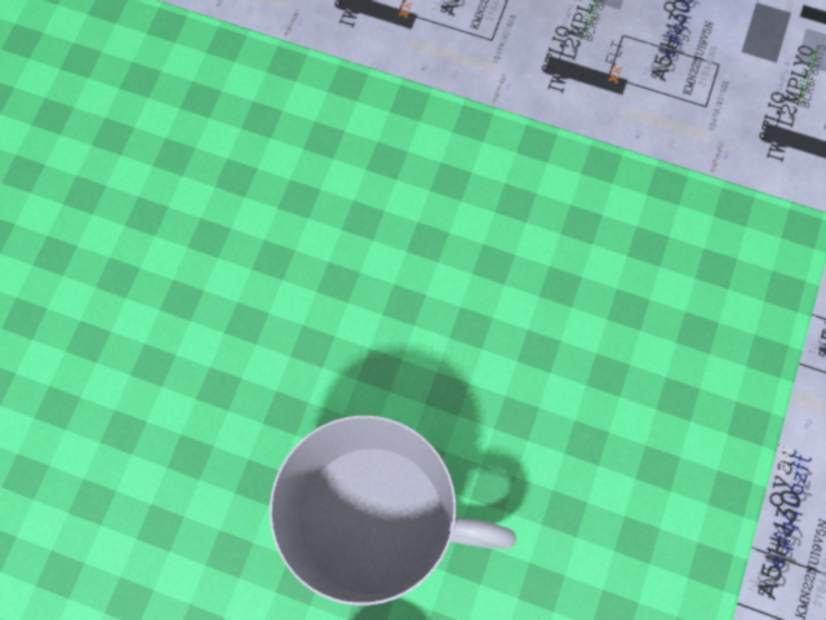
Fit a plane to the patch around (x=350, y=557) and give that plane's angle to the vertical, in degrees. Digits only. 90
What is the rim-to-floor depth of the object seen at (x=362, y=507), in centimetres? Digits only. 7.8
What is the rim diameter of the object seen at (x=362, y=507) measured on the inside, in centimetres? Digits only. 8.7
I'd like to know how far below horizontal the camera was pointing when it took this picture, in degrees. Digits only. 74
